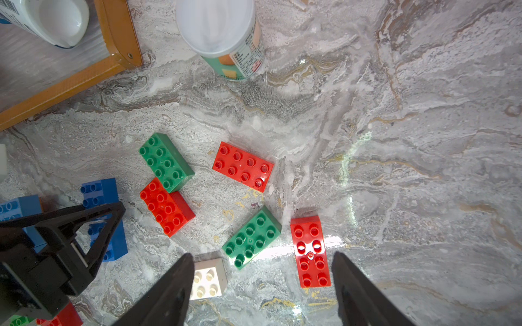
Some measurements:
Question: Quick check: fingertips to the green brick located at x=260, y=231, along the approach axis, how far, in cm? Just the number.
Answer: 8.4

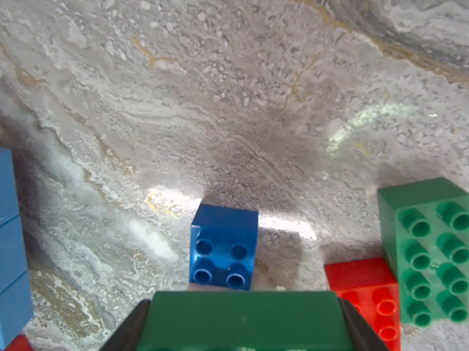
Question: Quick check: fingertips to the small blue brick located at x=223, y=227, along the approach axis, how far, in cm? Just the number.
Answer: 3.6

